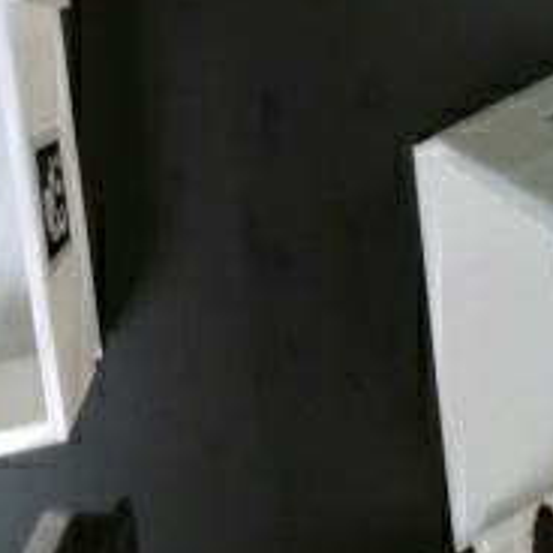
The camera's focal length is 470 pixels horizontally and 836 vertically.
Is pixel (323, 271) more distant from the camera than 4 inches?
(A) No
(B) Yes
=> (B)
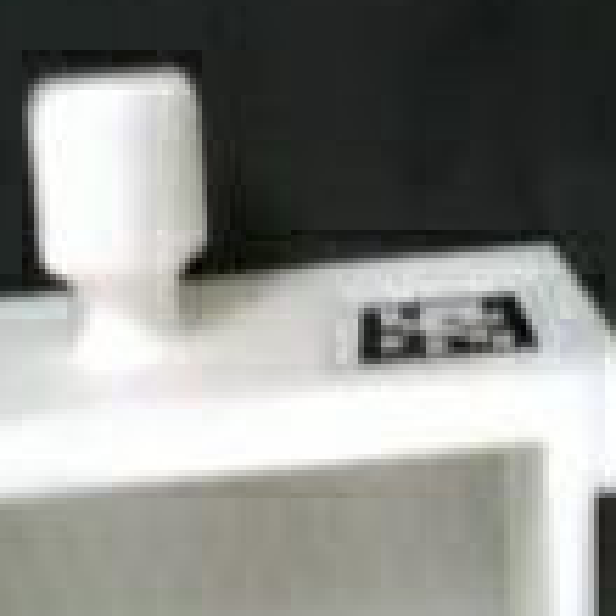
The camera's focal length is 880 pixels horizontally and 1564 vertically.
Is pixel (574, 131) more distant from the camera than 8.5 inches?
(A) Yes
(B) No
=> (B)
